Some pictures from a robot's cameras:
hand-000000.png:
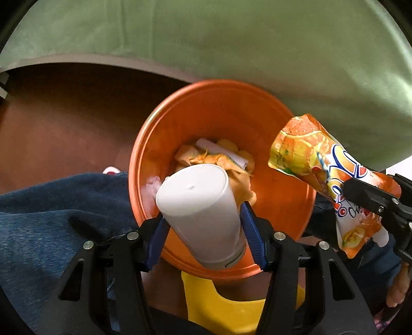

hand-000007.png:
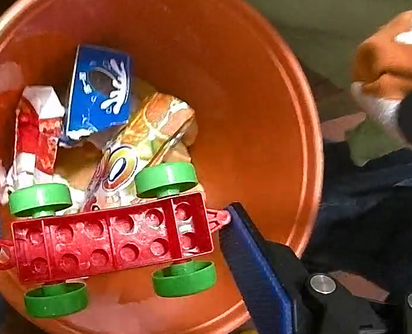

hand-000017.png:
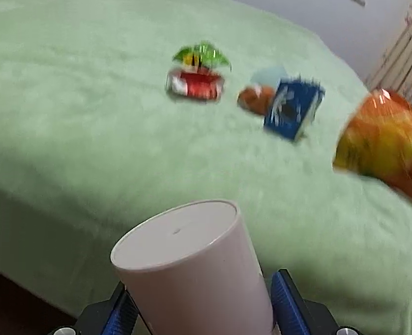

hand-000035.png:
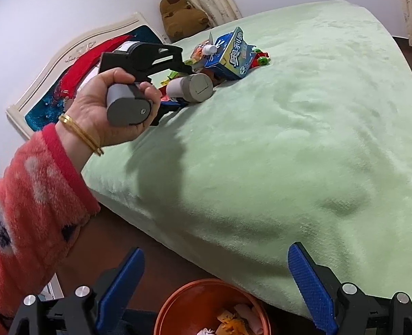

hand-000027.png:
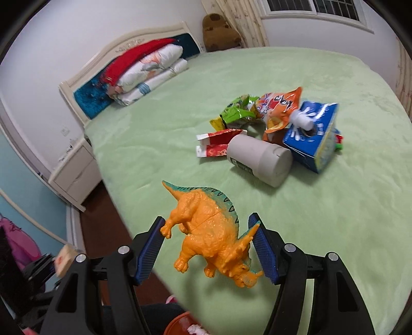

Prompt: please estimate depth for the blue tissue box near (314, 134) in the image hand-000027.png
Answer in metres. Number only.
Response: 0.146

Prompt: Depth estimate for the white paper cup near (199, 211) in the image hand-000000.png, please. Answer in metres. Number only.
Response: 0.078

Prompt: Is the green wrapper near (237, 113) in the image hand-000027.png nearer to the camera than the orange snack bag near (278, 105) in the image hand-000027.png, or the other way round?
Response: orange snack bag

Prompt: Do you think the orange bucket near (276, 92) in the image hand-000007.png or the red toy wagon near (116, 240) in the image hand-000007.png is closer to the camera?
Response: red toy wagon

